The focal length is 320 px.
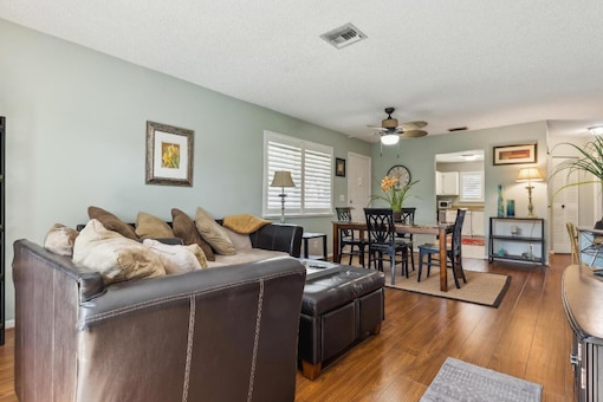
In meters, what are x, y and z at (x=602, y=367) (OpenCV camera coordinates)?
(0.82, 0.46, 0.88)

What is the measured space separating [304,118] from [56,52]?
350 centimetres

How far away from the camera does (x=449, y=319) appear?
2.86m

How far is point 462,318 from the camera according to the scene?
2.89 meters

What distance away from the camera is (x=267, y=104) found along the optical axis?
471 cm

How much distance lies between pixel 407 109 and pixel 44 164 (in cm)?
457

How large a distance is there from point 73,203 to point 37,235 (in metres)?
0.38

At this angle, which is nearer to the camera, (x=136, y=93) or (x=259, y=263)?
(x=259, y=263)

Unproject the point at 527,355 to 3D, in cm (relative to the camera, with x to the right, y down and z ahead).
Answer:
(154, 106, 219)

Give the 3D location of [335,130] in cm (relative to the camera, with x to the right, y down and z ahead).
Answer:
(65, -137, 634)

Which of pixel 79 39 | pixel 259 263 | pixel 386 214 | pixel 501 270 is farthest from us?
pixel 501 270

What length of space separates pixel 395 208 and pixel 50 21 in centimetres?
425

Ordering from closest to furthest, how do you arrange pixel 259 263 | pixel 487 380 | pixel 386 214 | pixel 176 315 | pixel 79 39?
pixel 176 315, pixel 259 263, pixel 487 380, pixel 79 39, pixel 386 214

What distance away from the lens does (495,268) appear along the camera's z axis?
5.20 m

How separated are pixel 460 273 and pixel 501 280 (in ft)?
2.20

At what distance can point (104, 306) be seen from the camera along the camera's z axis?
0.80 m

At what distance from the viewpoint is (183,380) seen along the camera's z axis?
978mm

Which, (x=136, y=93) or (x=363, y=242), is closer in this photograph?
(x=136, y=93)

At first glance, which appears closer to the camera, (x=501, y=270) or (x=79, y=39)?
(x=79, y=39)

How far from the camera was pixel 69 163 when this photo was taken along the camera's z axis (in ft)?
9.30

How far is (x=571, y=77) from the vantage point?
146 inches

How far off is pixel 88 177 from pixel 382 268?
3.79 meters

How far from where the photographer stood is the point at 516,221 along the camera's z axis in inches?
231
